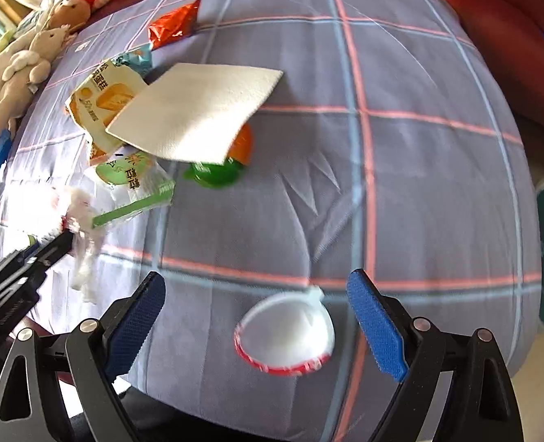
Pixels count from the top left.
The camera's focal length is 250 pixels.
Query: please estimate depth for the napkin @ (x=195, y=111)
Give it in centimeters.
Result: 21.3 centimeters.
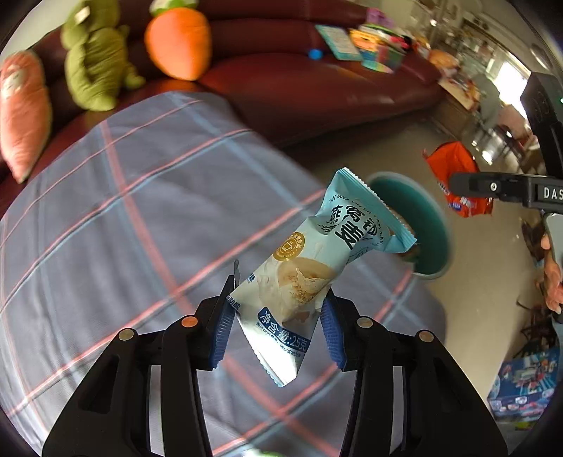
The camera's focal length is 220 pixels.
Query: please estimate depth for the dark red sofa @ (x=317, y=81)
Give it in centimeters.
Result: 59.7 centimeters.
